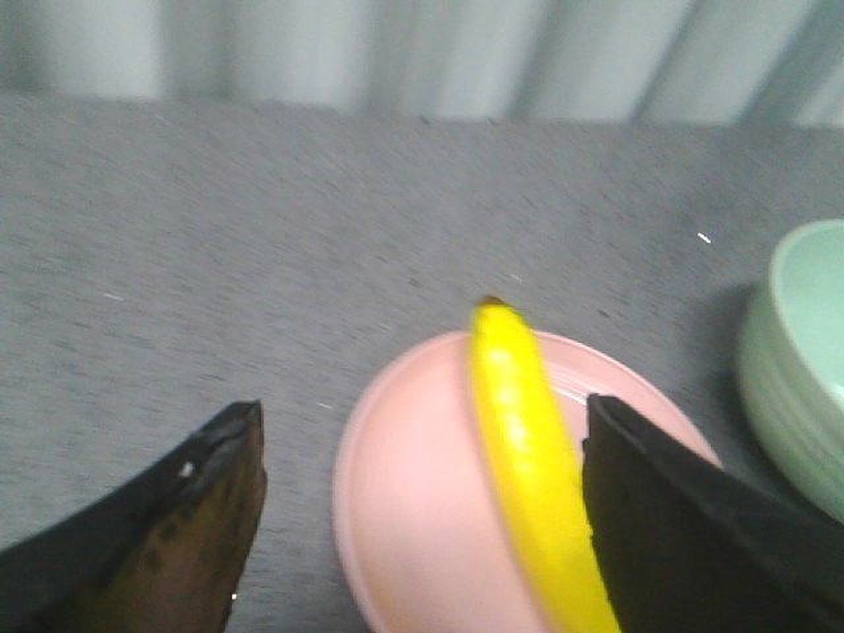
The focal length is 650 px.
Tell the distance of the fingers tips to the pink plate near (x=429, y=563). I need it in centimetres. Answer in JSON. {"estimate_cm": 19.9}
Relative to the gripper, how far over to the left or right is the banana near (x=532, y=458) (centimetres)? Answer in JSON. Positive means right. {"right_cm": 5.1}
How far in the gripper's pointing direction does the bowl near (x=807, y=363) lie beyond the fingertips (centimetres)? Answer in JSON. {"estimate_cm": 16.3}
how far ahead of the gripper tips is the banana near (x=532, y=458) along its axis
I need it in centimetres. Answer in JSON. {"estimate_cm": 14.8}
Should you shift left or right to be lined up with the bowl near (x=807, y=363)? Answer in JSON. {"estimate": "right"}
